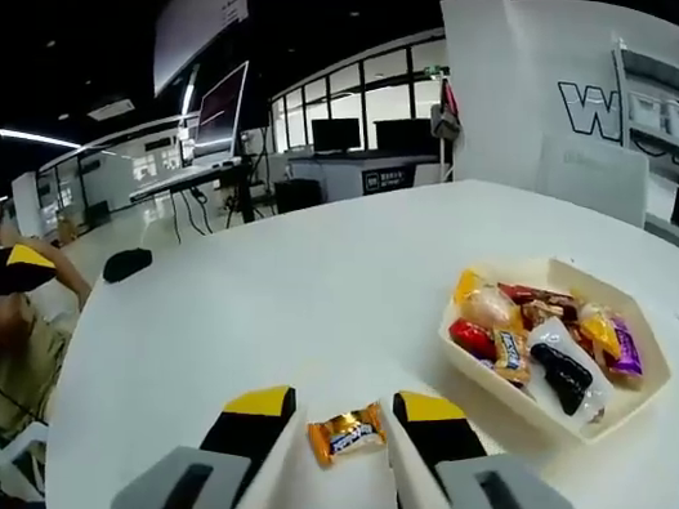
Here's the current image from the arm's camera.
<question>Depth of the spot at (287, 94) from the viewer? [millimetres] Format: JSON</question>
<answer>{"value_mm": 4886}</answer>
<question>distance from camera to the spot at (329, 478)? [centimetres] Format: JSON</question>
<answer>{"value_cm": 10.2}</answer>
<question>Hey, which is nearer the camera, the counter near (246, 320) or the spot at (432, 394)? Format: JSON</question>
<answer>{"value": "spot at (432, 394)"}</answer>
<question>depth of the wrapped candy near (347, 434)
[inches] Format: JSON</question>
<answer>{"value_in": 4.7}</answer>
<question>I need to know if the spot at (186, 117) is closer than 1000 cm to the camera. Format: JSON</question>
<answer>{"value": true}</answer>
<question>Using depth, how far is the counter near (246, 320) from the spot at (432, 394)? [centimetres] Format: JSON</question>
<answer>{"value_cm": 17.2}</answer>
